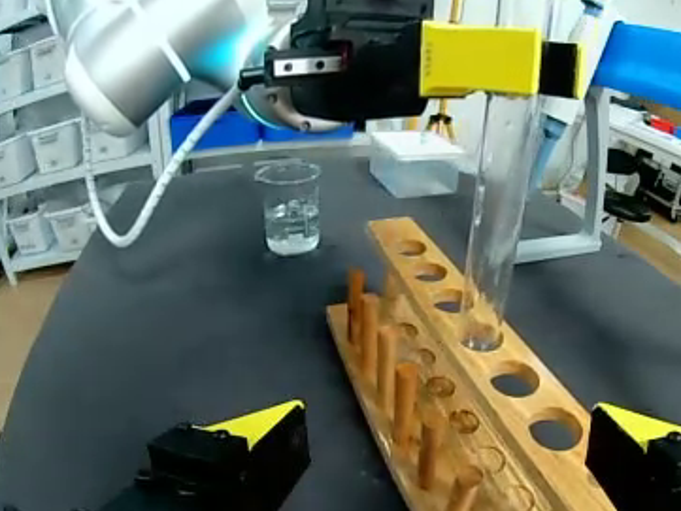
Of the two, pixel column 400, row 259 and pixel column 438, row 115, which is closest to the camera? pixel column 400, row 259
Depth reading at pixel column 485, row 236? Measure in cm. 15.3
Which is the closer of the two, pixel column 340, row 65 or pixel column 248, row 340? pixel column 340, row 65
If I'm looking through this camera, how far away is pixel column 232, row 400? Measure in cm. 25.8
